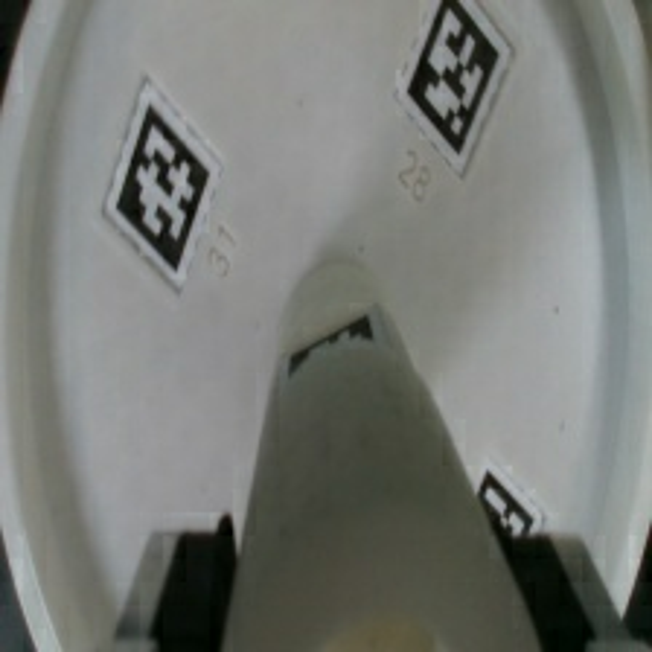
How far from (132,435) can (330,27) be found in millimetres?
93

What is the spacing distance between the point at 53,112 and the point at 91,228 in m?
0.021

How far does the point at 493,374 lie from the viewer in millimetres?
151

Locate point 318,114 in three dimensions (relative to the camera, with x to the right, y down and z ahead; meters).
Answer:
(-0.004, -0.035, 0.137)

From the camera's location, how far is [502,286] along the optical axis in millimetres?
147

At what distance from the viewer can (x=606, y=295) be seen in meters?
0.148

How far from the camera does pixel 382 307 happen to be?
0.140m

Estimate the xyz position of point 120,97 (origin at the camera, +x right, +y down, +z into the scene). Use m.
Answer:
(-0.061, -0.036, 0.133)

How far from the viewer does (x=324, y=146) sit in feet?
0.455

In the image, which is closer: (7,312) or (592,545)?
(7,312)

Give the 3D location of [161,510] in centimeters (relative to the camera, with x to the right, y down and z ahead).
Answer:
(-5.5, 3.5, 14.9)

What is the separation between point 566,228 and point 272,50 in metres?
0.096

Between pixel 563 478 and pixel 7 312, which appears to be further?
pixel 563 478

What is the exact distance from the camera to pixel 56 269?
0.138 m

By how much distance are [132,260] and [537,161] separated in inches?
4.92

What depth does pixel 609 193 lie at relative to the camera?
0.470 ft

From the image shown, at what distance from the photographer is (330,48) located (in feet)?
0.443

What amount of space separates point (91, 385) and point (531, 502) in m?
0.145

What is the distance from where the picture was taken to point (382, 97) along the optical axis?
5.43 inches
